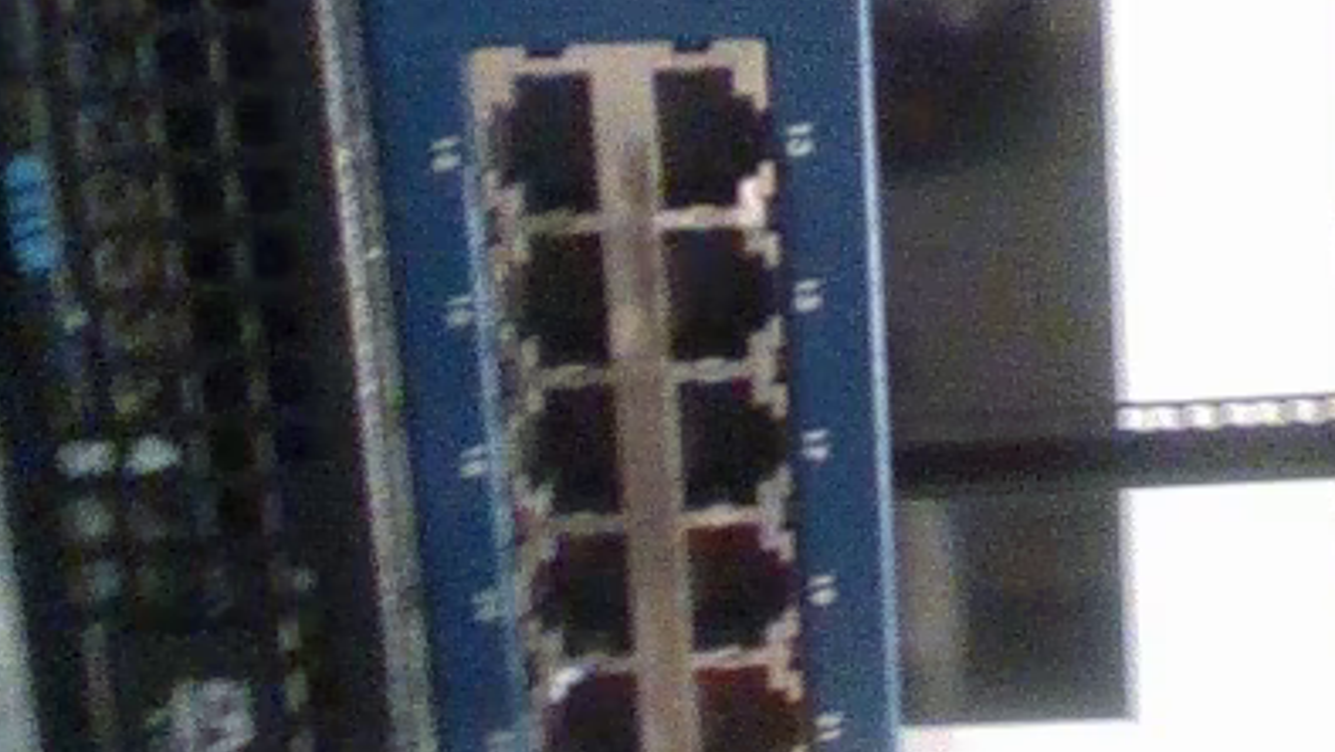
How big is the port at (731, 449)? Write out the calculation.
Actual span ~ 1.1 cm
Edges: (731, 384), (731, 503)
Apparent span = 503 - 384 = 119 px
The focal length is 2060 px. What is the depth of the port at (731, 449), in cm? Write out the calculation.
Depth = focal length * actual span / apparent span = 2060 * 1.1 / 119 = 19.0 cm
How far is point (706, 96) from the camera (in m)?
0.181
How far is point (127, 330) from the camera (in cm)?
17.3
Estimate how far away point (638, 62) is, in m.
0.179
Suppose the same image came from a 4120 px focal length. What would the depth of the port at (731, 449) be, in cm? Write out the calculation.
Depth = focal length * actual span / apparent span = 4120 * 1.1 / 119 = 38.1 cm
